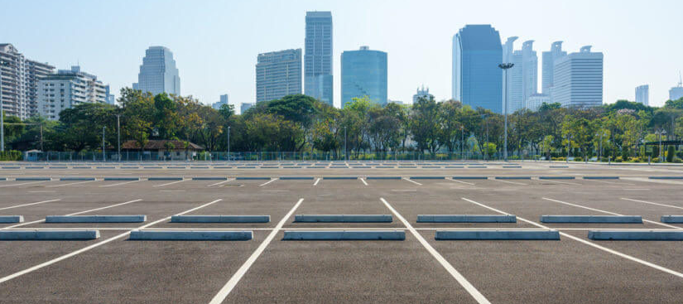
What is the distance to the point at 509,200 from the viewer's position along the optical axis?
14.0m

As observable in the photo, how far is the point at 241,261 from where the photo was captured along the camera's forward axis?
6.44 meters

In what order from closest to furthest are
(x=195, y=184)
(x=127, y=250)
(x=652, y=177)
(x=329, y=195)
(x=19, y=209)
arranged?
(x=127, y=250), (x=19, y=209), (x=329, y=195), (x=195, y=184), (x=652, y=177)

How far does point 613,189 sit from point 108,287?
1942cm

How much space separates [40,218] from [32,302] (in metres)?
7.10

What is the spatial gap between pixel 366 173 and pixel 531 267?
82.2 ft

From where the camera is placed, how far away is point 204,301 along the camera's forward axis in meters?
4.77

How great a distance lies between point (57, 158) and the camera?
223 feet

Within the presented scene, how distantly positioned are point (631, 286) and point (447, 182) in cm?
1644

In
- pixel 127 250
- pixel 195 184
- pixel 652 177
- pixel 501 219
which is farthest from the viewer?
pixel 652 177

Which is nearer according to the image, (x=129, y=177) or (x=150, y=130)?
(x=129, y=177)

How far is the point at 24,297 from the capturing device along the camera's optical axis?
4.85 meters

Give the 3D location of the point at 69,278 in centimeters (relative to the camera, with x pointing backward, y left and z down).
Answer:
(-553, 370, 172)

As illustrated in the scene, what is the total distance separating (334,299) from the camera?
483cm

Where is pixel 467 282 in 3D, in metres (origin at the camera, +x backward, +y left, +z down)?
(-5.42, -1.65, 1.72)

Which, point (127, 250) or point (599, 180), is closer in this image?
point (127, 250)

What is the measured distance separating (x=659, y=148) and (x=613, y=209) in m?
63.3

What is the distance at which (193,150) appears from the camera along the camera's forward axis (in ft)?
253

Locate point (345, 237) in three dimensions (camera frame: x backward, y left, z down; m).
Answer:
(-7.79, -0.08, 1.62)

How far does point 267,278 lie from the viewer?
18.3ft

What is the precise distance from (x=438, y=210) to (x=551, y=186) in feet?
34.4

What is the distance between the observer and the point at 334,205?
41.8 ft
